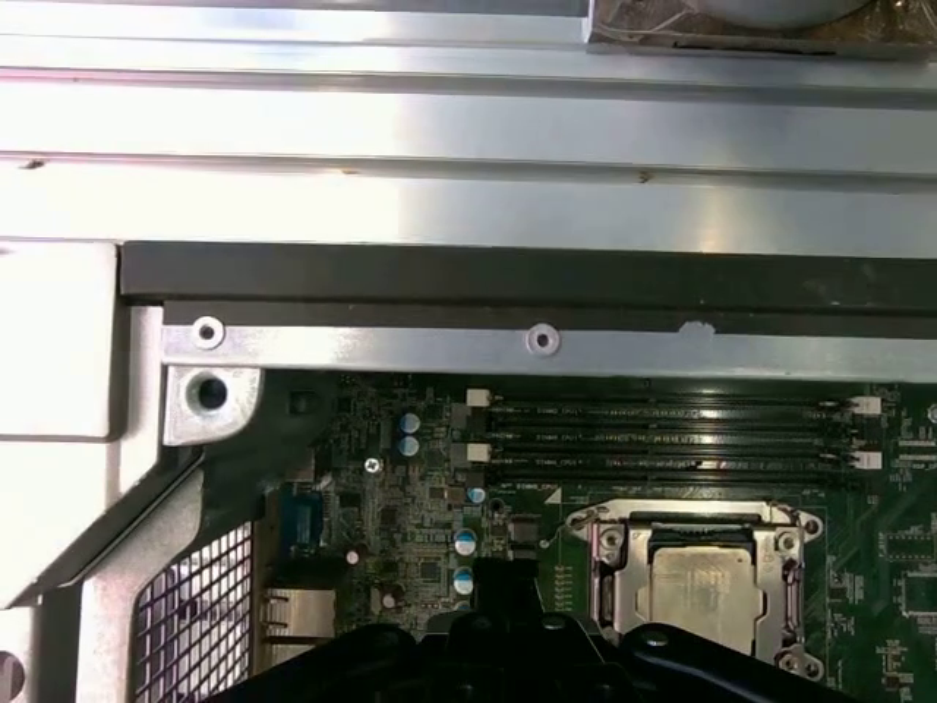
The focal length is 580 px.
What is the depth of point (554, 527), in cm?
23.2
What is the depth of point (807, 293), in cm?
8.5
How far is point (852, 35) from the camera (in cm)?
25.8
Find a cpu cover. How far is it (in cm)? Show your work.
Position in the image: (628, 579)
Opposite edges: (589, 586), (803, 590)
Span in pixels = sqrt((803 - 589)^2 + (590 - 586)^2) = 214 px
Real span ≈ 8.3 cm
Distance = focal length * real span / span in pixels = 580 * 8.3 / 214 = 22.5 cm
